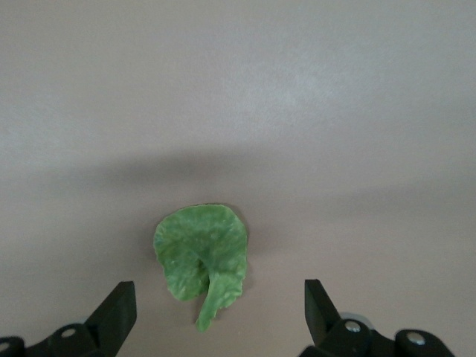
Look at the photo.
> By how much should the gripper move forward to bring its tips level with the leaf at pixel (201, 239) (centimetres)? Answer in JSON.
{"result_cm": 13.8}
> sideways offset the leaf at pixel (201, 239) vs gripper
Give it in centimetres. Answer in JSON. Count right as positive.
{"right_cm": -2.9}
